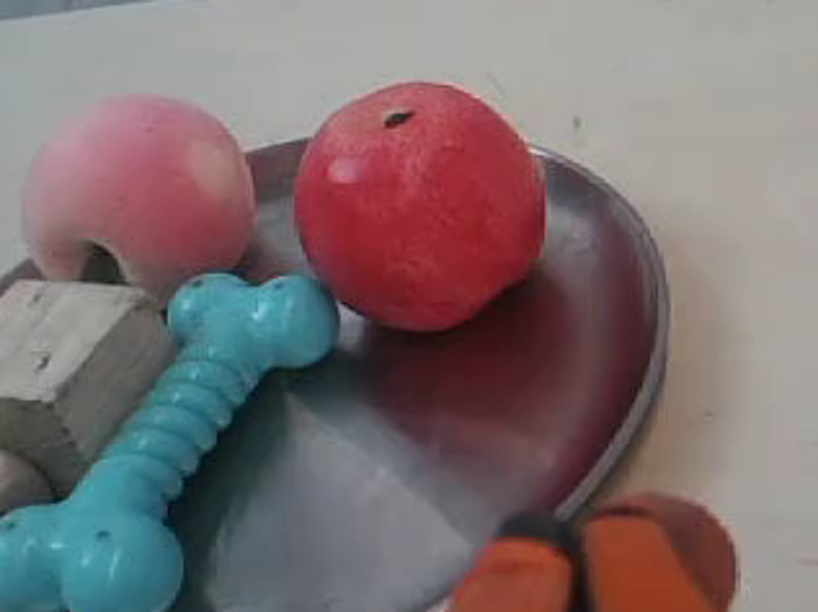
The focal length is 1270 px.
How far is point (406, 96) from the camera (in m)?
0.412
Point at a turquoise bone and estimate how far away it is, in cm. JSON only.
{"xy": [150, 455], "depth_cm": 37.2}
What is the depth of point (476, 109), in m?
0.412
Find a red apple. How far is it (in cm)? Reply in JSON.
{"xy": [421, 205], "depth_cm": 38.8}
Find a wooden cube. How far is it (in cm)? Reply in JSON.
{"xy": [42, 373], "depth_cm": 37.0}
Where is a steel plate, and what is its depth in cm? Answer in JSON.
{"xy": [383, 502], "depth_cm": 37.2}
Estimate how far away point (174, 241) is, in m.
0.438
